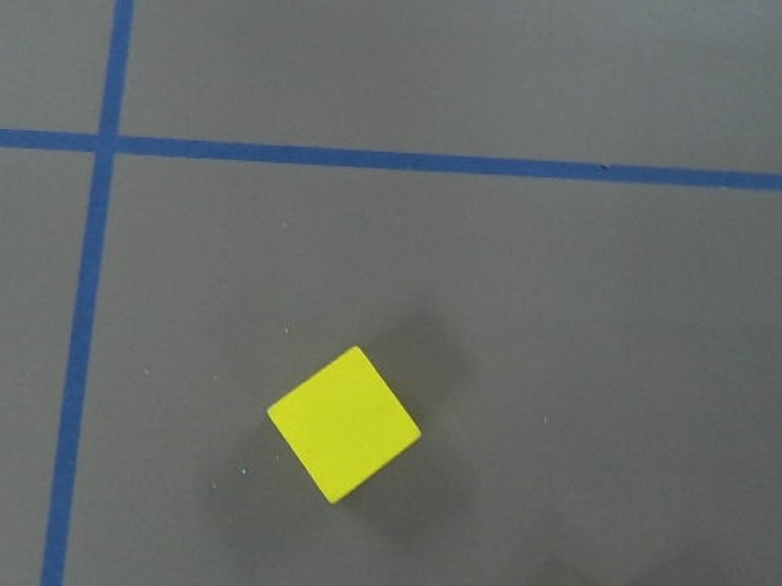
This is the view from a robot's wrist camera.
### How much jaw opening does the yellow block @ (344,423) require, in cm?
Probably around 4.5 centimeters.

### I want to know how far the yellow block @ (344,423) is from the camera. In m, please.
It's about 0.309 meters away.

